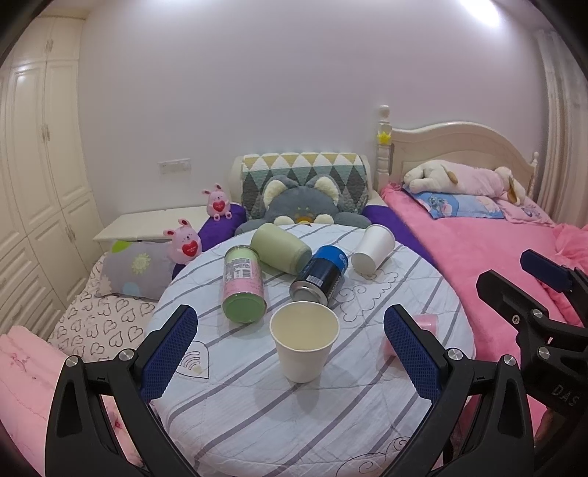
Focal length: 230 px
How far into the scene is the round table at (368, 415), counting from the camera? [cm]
It's 19.3 cm away.
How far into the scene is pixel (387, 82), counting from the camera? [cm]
It's 98.1 cm away.
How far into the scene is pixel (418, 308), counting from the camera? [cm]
It's 32.9 cm away.
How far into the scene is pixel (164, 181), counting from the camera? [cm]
It's 136.4 cm away.
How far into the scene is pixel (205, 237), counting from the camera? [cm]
It's 88.1 cm away.
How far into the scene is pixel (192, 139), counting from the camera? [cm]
It's 121.6 cm away.
